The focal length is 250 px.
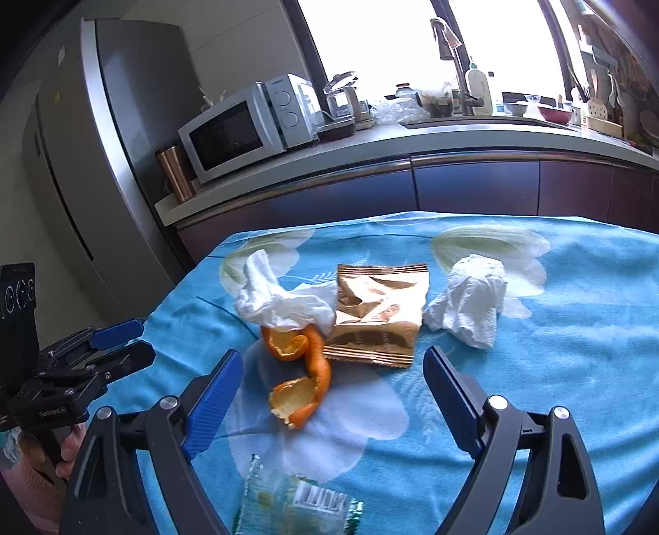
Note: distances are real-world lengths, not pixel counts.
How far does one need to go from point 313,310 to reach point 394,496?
14.9 cm

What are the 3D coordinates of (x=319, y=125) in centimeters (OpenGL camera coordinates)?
(-4.2, 56.6, -76.6)

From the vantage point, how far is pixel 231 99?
572mm

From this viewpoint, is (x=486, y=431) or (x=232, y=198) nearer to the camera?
(x=486, y=431)

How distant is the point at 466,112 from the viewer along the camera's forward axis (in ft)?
2.359

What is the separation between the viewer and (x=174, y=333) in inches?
10.94

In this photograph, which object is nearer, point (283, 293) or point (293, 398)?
point (293, 398)

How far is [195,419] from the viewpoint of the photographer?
66mm

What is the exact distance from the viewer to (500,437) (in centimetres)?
5.1

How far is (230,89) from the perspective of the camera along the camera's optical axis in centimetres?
77.7

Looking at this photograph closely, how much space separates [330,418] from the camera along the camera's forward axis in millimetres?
154

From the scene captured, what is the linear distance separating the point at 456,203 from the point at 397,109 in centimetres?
51.8

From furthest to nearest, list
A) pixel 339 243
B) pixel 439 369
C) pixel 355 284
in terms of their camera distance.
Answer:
pixel 339 243
pixel 355 284
pixel 439 369

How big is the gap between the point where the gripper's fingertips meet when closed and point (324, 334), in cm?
6.7

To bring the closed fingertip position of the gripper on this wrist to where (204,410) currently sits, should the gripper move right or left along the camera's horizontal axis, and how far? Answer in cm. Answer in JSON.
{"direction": "left", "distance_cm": 4.6}

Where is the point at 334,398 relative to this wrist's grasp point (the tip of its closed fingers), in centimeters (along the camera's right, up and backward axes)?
(0.1, -4.3, -3.5)

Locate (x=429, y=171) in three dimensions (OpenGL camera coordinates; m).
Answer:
(0.219, 0.253, -0.494)

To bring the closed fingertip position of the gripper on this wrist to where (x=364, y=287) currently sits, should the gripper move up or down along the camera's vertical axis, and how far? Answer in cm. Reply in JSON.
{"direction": "up", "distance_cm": 3.5}

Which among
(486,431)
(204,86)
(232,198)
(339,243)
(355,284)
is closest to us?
(486,431)

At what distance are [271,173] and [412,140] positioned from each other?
1.094 feet

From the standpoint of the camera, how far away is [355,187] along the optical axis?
551mm

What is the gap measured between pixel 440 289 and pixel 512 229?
0.121 meters

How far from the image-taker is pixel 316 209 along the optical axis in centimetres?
60.3

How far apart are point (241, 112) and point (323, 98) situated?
0.453 m

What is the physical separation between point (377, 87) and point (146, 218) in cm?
103.3

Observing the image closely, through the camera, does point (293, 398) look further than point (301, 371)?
No

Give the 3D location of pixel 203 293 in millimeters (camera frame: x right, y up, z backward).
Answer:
(-184, -11, -332)
